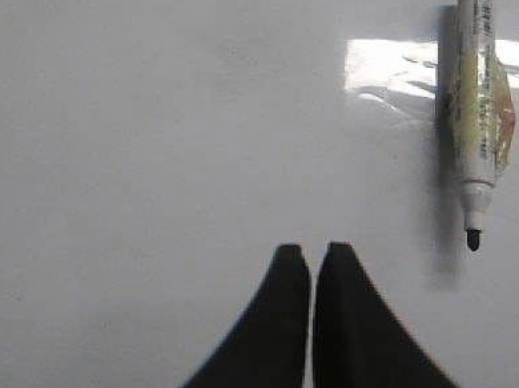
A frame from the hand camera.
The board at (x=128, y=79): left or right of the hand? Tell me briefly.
Measured against the claw, the board at (x=128, y=79) lies left.
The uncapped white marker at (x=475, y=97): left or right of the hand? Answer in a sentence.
Measured against the claw, the uncapped white marker at (x=475, y=97) lies right.
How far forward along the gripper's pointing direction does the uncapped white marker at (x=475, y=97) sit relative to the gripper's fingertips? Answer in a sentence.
The approach-axis offset between the TCP and the uncapped white marker at (x=475, y=97) is 14.7 centimetres.
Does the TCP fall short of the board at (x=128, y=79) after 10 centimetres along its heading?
yes
